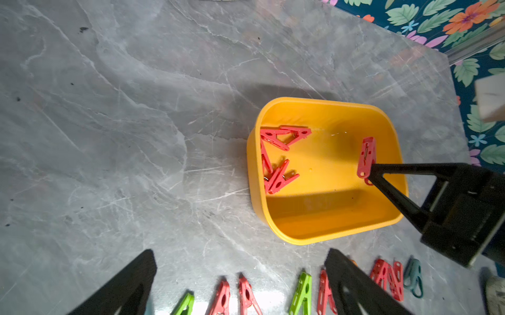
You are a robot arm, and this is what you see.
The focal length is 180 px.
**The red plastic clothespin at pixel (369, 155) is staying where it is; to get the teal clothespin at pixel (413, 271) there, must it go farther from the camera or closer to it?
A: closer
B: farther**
A

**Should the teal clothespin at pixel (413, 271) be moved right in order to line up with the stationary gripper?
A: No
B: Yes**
A

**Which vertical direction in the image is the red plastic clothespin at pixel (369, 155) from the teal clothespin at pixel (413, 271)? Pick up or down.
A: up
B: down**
A

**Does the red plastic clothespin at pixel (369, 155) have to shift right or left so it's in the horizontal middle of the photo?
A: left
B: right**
A

